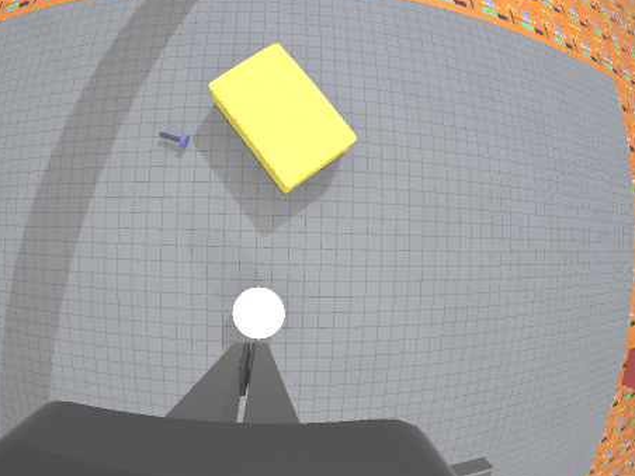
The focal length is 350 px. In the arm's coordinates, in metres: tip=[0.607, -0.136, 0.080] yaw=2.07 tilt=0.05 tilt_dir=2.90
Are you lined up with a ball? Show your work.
Ball: pixel (259, 312)
Spot straight below the gripper: (254, 317)
Offset right in the picture ≈ 0.003 m
Offset up in the picture ≈ 0.004 m
Picture right, in the arm's axes = (cos(yaw), sin(yaw)) = (cos(2.07), sin(2.07)) = (-0.479, 0.878)
Picture up, in the arm's axes = (-sin(yaw), cos(yaw)) = (-0.878, -0.479)
Move = offset right × picture right + offset up × picture up = 0.003 × (-0.479, 0.878) + 0.004 × (-0.878, -0.479) = (-0.005, 0.001) m
Target = tip + move = (0.607, -0.136) + (-0.005, 0.001) = (0.602, -0.135) m
Length of the move = √((-0.005)² + 0.001²) = 0.005 m
Lined up (within 0.02 m)? 0.005 < 0.02, so yes
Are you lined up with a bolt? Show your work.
Bolt: pixel (179, 139)
Spot straight below the gripper: (254, 317)
Offset right in the picture ≈ -0.065 m
Offset up in the picture ≈ 0.139 m
Picture right, in the arm's axes = (cos(yaw), sin(yaw)) = (cos(2.07), sin(2.07)) = (-0.479, 0.878)
Picture up, in the arm's axes = (-sin(yaw), cos(yaw)) = (-0.878, -0.479)
Move = offset right × picture right + offset up × picture up = -0.065 × (-0.479, 0.878) + 0.139 × (-0.878, -0.479) = (-0.091, -0.124) m
Target = tip + move = (0.607, -0.136) + (-0.091, -0.124) = (0.516, -0.260) m
Length of the move = √((-0.091)² + (-0.124)²) = 0.154 m
Lined up (within 0.02 m)? 0.154 ≥ 0.02, so no
